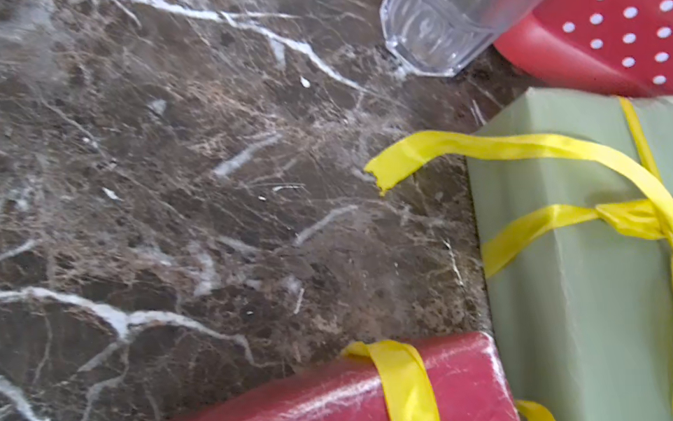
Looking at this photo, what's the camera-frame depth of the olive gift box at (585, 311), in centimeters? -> 21.1cm
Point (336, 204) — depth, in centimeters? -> 25.8cm
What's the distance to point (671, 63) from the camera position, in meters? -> 0.287m
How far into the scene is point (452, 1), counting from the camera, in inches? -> 9.7in
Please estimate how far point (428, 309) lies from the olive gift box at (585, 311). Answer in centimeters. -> 7.7cm
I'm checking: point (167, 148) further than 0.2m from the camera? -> yes
